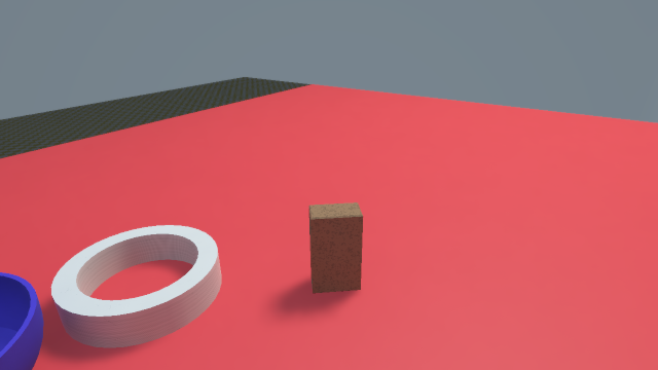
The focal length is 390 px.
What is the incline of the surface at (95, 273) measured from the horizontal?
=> 90 deg
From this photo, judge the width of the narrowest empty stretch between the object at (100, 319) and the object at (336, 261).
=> 6.5 cm
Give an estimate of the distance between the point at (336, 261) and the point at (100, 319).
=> 14.3 cm
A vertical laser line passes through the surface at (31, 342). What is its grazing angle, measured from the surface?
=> 5 deg
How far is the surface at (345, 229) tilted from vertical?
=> 0 deg
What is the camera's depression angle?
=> 24 deg
